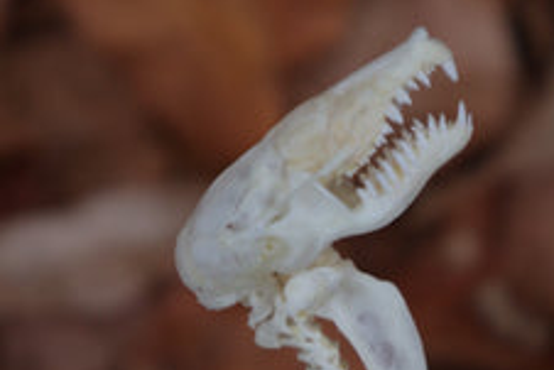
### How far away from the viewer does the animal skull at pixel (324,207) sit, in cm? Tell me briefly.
Close to 23.9cm.

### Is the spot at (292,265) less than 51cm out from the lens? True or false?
True.

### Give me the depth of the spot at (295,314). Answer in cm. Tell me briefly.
Estimated at 24.0cm.

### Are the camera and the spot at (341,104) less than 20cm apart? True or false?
False.

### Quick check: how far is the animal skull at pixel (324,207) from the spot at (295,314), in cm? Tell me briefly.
Around 1.3cm.

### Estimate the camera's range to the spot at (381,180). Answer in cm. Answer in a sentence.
The depth is 24.3cm.

